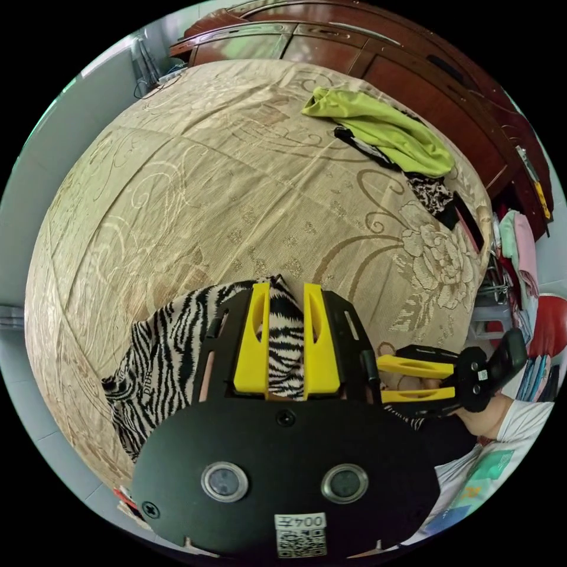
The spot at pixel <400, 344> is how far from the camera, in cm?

approx. 25.3 cm

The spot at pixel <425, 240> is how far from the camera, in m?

approx. 0.281 m

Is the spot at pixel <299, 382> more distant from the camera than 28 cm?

no

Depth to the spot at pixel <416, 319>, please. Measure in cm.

approx. 25.9 cm

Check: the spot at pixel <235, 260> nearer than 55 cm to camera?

yes

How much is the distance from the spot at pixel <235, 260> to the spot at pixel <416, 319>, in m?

approx. 0.341 m

